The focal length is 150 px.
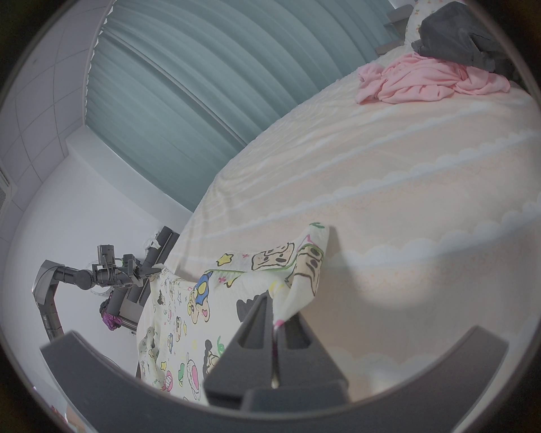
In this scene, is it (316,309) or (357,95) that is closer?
(316,309)

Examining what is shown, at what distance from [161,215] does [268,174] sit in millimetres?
2311

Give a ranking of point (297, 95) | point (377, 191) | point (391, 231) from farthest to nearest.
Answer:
point (297, 95)
point (377, 191)
point (391, 231)

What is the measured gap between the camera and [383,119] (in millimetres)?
165

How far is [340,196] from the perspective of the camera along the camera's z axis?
155 mm

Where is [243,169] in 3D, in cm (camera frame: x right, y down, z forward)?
(-11.0, -19.4, 58.4)

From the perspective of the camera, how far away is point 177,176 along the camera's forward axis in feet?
5.645

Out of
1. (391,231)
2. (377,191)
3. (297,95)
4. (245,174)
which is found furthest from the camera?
(297,95)

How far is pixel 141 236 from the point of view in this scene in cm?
174.5

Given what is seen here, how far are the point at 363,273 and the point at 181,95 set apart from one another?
64.60 inches

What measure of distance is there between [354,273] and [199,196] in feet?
7.228

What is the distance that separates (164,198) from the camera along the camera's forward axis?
6.616 ft

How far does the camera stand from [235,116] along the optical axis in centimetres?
107.3

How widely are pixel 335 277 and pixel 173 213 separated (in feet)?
8.365

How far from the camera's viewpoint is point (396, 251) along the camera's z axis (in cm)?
8.5

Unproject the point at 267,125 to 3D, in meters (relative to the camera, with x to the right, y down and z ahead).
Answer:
(-0.024, -0.766, 1.099)

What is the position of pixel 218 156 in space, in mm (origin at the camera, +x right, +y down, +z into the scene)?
(-540, -626, 1417)

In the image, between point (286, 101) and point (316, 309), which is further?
point (286, 101)

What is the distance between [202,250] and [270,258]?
0.298 metres

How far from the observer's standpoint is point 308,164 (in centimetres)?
24.6

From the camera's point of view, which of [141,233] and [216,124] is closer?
[216,124]

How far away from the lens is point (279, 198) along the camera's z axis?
9.75 inches

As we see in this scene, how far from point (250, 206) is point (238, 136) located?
117.1cm
